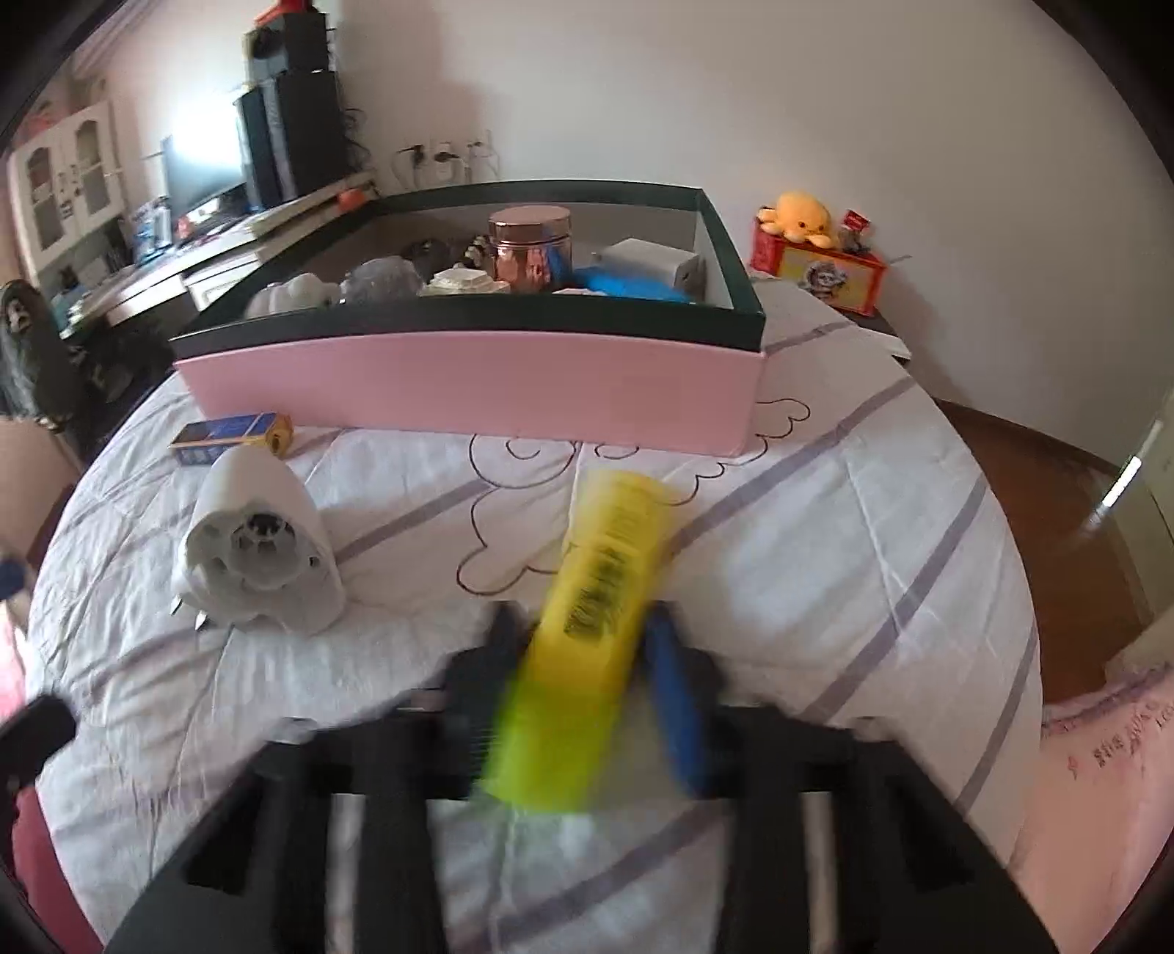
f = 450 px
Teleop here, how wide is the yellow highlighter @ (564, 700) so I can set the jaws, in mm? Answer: 25
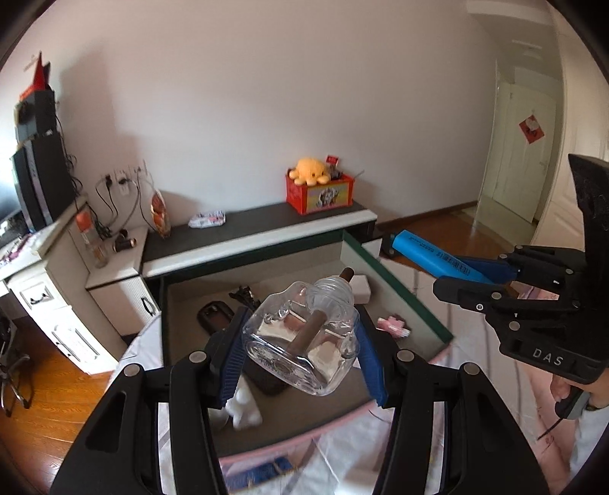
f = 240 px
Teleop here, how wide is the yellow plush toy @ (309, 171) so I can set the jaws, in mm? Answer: 192
